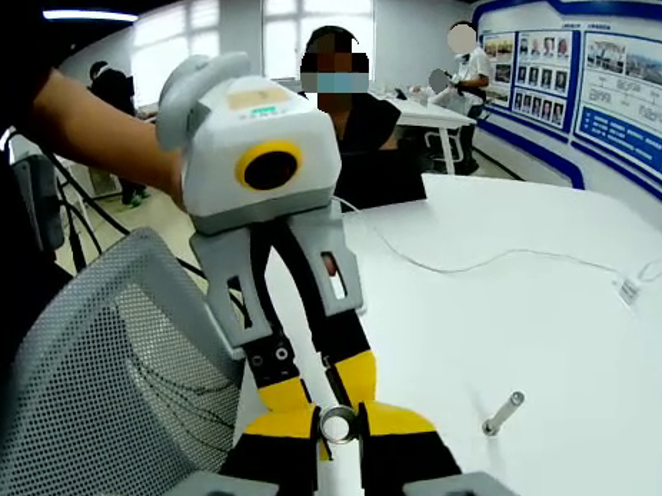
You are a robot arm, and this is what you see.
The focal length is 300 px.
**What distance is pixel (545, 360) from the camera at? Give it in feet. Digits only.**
0.8

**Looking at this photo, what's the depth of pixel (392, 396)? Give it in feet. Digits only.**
0.8

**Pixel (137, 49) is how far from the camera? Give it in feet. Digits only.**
10.7

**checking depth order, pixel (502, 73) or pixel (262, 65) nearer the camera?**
pixel (502, 73)

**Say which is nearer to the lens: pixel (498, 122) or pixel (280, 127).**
pixel (280, 127)

